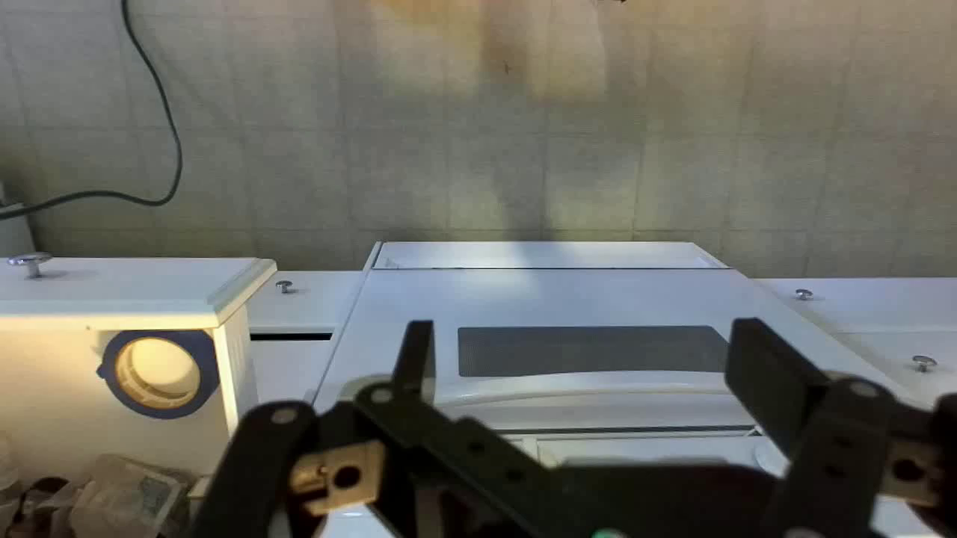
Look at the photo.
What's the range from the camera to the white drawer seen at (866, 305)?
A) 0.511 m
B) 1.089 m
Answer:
B
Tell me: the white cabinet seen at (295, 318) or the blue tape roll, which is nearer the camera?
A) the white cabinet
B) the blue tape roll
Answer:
B
